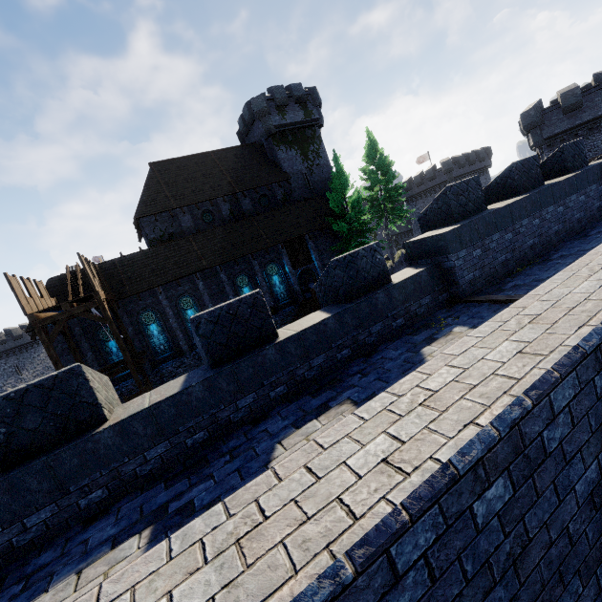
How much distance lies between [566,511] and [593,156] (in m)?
39.3

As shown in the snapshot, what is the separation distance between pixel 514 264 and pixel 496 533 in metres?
7.89

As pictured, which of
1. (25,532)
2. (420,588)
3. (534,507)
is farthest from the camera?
(25,532)

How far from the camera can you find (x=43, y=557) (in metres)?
3.79

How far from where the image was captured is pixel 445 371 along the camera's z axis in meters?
2.62

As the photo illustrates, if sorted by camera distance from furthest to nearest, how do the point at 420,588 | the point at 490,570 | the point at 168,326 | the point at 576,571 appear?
the point at 168,326 > the point at 576,571 > the point at 490,570 > the point at 420,588

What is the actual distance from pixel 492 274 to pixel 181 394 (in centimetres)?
748

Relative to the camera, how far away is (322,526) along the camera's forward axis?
1615 mm

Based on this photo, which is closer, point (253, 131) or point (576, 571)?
point (576, 571)

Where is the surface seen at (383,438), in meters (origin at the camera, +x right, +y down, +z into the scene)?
(0.56, 0.94, 2.10)

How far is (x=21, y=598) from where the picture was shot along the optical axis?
3280 mm

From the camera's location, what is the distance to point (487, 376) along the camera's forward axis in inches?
92.3

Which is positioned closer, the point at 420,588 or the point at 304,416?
the point at 420,588

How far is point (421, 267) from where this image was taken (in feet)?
24.2

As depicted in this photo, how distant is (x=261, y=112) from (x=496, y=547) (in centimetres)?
3548

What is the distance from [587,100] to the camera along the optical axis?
2714 centimetres

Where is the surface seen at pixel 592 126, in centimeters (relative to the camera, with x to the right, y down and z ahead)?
(2622, -1570, 2756)

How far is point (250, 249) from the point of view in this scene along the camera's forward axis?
1056 inches

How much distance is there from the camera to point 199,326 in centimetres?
520

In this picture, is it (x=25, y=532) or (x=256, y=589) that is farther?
(x=25, y=532)

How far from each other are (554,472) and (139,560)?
8.96ft

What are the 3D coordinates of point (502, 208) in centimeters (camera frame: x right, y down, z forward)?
(509, -234, 776)

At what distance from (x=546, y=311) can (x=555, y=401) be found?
126cm
